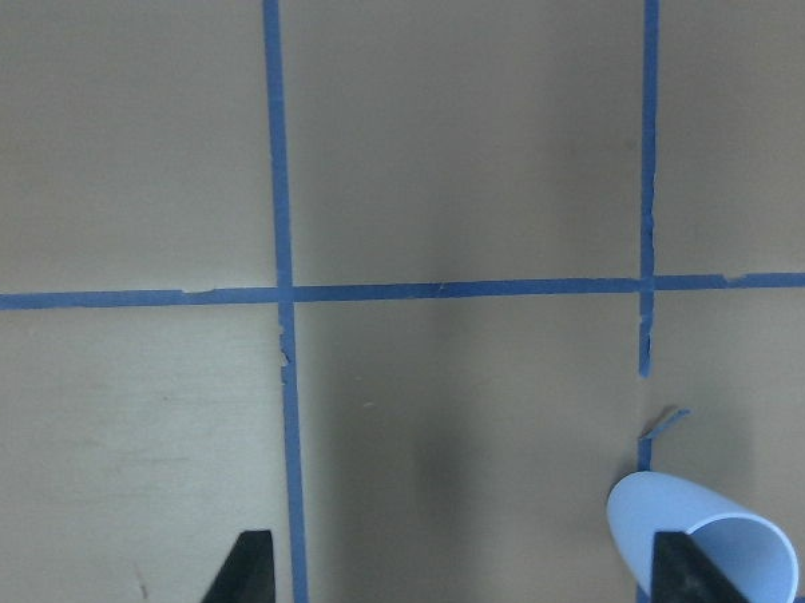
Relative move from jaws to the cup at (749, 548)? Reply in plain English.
Reaching the cup at (749, 548) means the fingers travel 18.6 cm right, 9.8 cm down and 19.6 cm forward.
